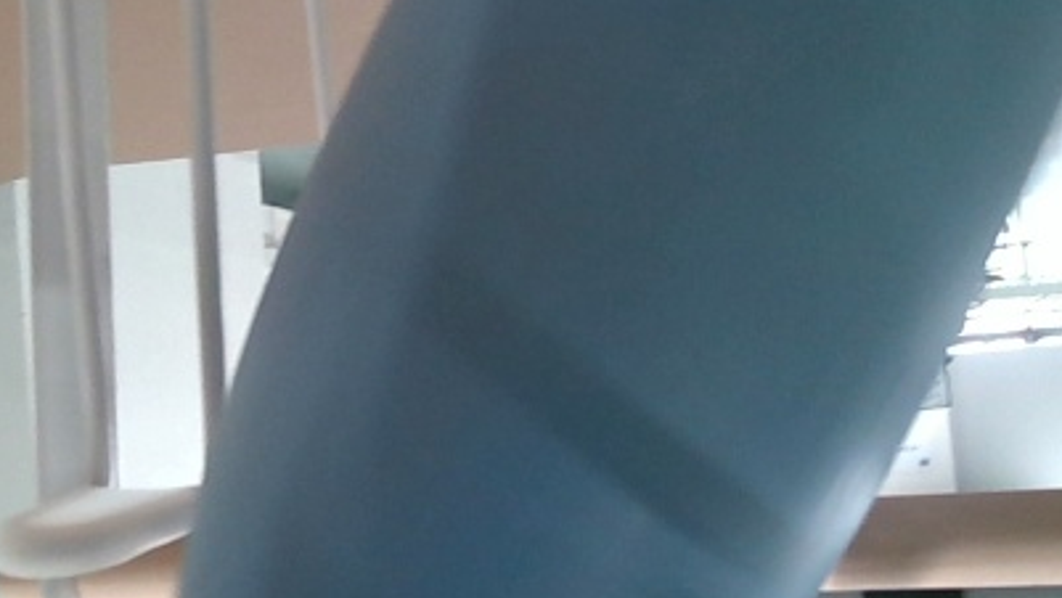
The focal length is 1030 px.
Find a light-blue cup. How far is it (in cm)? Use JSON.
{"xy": [642, 308], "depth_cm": 9.3}
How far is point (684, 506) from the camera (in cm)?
9.8
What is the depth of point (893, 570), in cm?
14.3
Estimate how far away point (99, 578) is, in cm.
17.7
